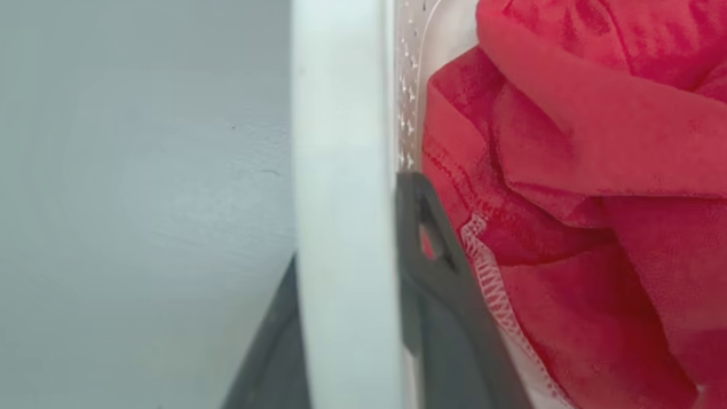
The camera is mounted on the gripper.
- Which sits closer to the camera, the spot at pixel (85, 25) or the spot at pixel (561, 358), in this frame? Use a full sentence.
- Measured from the camera, the closer of the spot at pixel (85, 25) and the spot at pixel (561, 358) is the spot at pixel (561, 358).
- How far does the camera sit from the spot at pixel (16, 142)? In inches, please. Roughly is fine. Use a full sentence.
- Seen from the camera, the spot at pixel (16, 142) lies at a depth of 9in.
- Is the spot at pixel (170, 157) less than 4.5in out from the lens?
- No.
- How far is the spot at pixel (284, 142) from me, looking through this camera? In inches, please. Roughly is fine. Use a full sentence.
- The photo places the spot at pixel (284, 142) at a depth of 9in.
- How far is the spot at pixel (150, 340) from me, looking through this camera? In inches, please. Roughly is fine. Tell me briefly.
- The scene depth at the spot at pixel (150, 340) is 9in.
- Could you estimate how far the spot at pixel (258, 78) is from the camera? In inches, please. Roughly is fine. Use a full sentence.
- From where the picture was taken, the spot at pixel (258, 78) is about 9in away.
